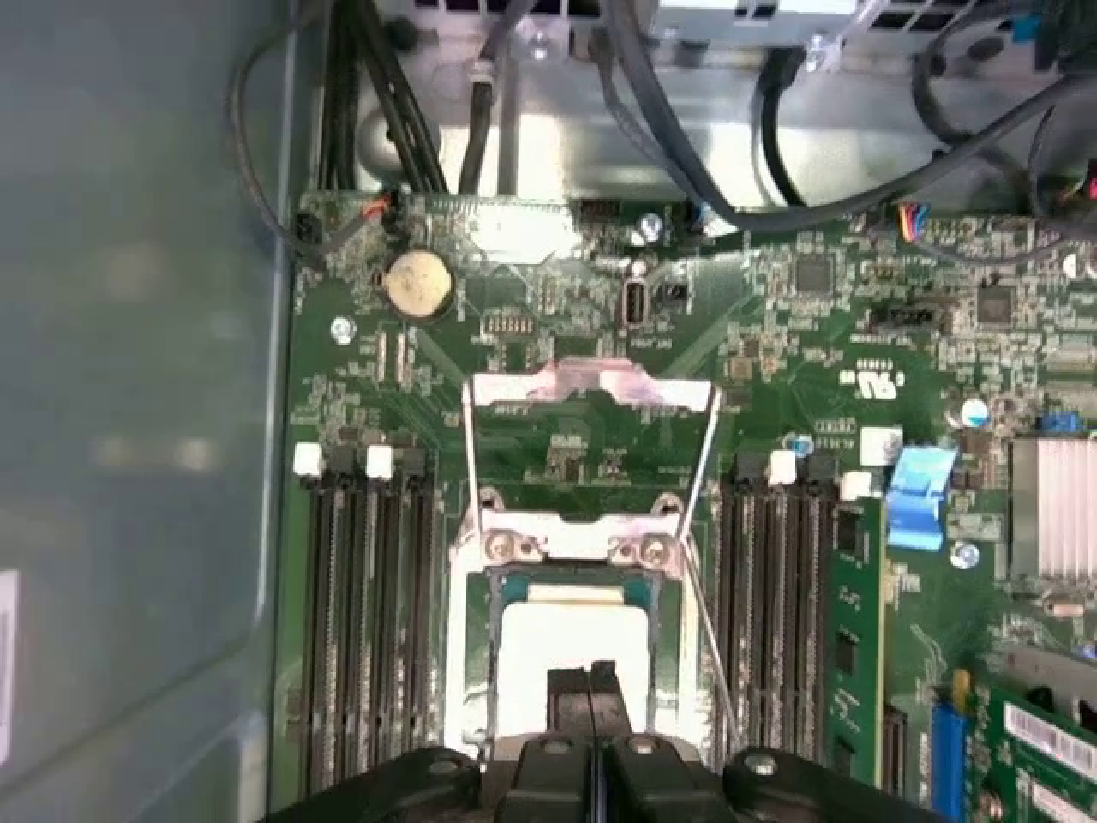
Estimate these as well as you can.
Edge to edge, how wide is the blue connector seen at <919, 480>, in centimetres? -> 1.7 cm
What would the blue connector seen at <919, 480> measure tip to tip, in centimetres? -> 3.1 cm
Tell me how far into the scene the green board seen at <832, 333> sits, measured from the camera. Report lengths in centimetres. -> 21.2 cm
